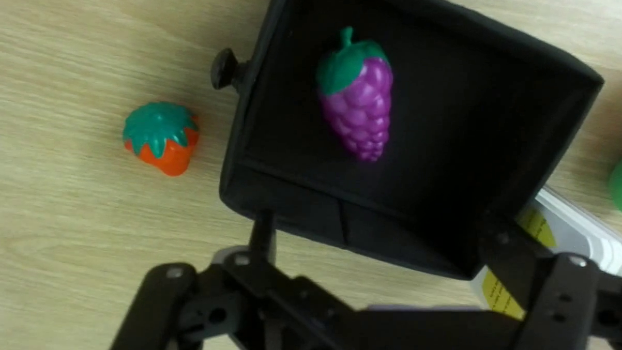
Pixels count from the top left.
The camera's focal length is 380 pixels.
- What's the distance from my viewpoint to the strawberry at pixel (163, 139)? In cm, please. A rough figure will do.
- 22 cm
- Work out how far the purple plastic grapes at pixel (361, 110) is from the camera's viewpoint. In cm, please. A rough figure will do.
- 20 cm
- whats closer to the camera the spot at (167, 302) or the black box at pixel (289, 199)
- the spot at (167, 302)
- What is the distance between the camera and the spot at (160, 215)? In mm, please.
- 291 mm
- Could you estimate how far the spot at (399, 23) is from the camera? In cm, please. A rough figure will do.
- 23 cm
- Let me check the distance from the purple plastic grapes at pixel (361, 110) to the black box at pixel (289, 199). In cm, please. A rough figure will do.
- 7 cm
